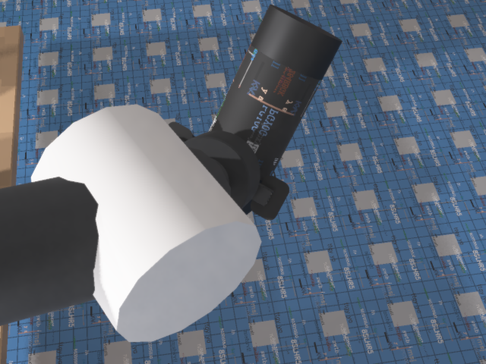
Between the surface at [202, 44] and the surface at [90, 310], the one closer to the camera is the surface at [90, 310].
Out of the surface at [229, 208] and the surface at [365, 65], closest to the camera is the surface at [229, 208].
The estimated distance from the surface at [464, 114] to the surface at [229, 208] is 1.82 m.
The real-world distance between the surface at [176, 340] and the surface at [365, 65] is approximately 1.11 m.
Looking at the surface at [176, 340] and the surface at [464, 114], the one further back is the surface at [464, 114].
The scene depth at the surface at [317, 280] is 1.72 m.
The distance of the surface at [317, 280] from the surface at [90, 310] is about 0.57 m.
